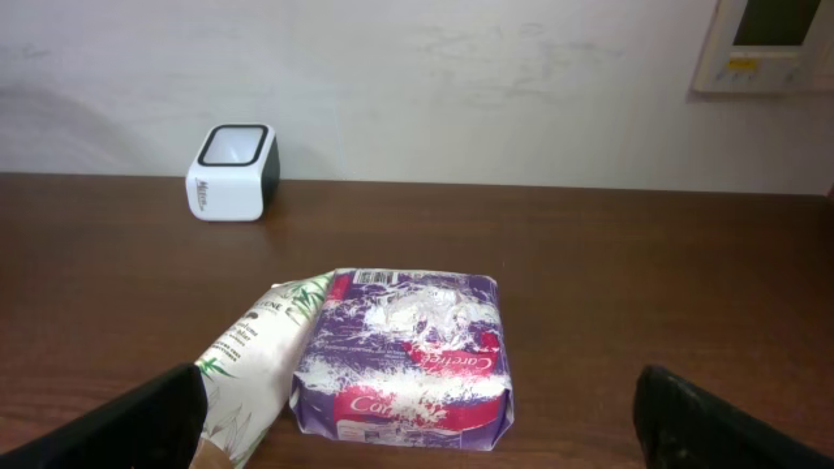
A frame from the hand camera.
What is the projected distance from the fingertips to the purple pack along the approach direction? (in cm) 11.2 centimetres.
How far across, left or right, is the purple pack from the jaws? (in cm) 0.8 centimetres left.
